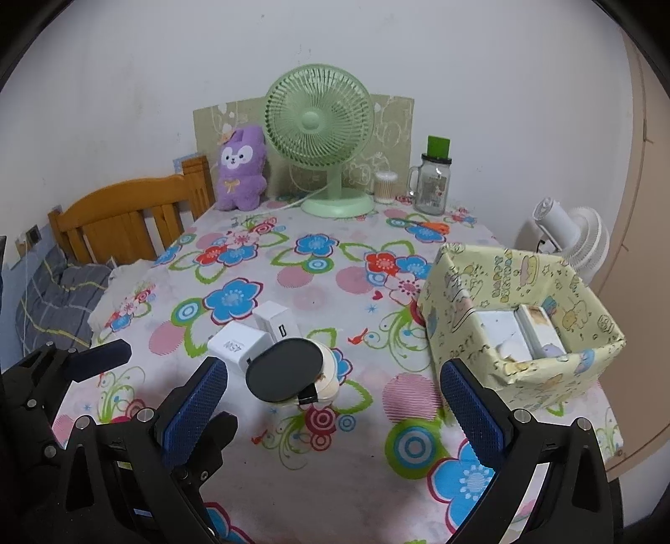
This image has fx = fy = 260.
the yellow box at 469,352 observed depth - 16.2 cm
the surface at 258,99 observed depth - 51.8 cm
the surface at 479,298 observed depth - 27.3 cm
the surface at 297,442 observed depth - 18.7 cm
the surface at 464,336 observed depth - 17.2 cm
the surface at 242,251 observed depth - 43.6 cm
